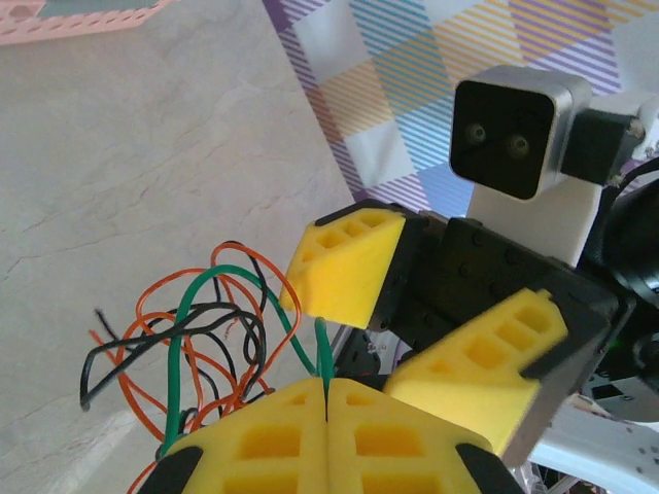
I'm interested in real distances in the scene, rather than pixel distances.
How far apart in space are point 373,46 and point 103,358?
1.625 feet

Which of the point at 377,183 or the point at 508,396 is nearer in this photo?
the point at 508,396

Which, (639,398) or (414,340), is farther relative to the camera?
(639,398)

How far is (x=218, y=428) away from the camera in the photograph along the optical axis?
68 millimetres

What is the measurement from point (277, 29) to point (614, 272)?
0.55 metres

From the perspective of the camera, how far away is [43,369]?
0.23 metres

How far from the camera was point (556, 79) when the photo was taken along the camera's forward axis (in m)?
0.14

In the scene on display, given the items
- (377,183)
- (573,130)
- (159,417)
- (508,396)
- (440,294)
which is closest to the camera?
(508,396)

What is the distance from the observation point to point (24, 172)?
0.777 feet

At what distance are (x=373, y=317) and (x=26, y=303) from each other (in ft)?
0.63

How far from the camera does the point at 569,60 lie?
1.553 feet

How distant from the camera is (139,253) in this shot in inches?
11.37

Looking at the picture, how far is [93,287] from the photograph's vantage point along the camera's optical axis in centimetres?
25.7

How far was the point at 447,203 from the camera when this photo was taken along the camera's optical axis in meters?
0.62

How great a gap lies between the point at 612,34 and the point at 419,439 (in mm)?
559

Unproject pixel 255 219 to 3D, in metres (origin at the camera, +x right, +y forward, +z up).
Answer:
(-0.067, 0.402, 0.028)

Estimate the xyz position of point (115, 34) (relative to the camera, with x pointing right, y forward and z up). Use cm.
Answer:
(-16.0, 30.8, 16.5)

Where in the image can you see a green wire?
(322, 360)
